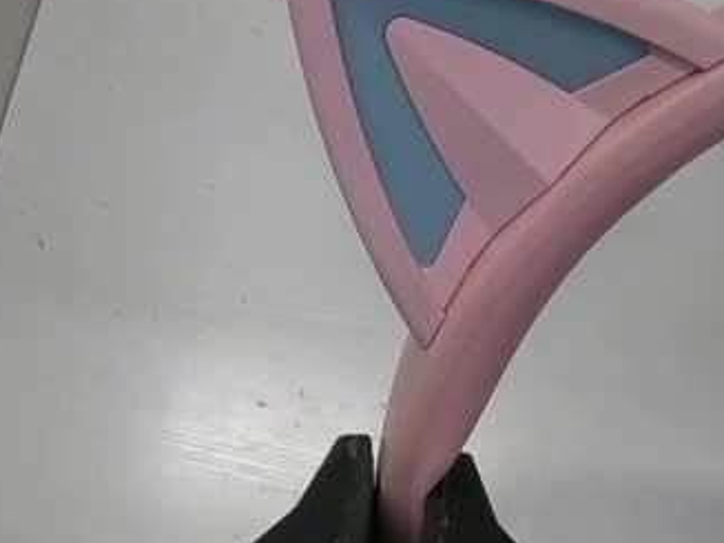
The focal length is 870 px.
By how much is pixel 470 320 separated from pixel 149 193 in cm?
50.5

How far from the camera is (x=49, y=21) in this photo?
25.28 inches

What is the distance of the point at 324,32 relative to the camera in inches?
4.33

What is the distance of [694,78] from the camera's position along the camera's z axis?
0.10 meters

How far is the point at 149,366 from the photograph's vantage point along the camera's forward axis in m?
0.56

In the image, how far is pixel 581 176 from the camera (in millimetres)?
108

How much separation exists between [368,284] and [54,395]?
0.685 feet

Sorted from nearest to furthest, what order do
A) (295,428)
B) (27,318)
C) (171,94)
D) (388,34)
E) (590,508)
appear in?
(388,34) → (590,508) → (295,428) → (27,318) → (171,94)

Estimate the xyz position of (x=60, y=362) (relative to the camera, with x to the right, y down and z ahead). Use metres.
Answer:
(-0.189, 0.058, 0.565)

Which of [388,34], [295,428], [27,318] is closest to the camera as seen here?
[388,34]

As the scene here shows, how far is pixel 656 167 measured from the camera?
0.347 feet

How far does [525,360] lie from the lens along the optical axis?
0.54 m

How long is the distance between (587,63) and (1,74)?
0.59 metres

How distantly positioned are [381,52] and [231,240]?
18.82 inches

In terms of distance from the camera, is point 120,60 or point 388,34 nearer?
point 388,34

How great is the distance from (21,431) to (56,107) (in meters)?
0.22

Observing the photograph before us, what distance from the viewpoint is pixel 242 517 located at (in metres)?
0.52

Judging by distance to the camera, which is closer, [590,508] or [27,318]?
[590,508]

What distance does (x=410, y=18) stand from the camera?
107 mm

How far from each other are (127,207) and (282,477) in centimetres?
20.7

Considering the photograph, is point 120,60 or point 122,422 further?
point 120,60

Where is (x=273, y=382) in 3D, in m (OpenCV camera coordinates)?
(-0.054, 0.070, 0.547)

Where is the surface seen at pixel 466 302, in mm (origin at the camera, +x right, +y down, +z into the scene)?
(14, 4, 117)
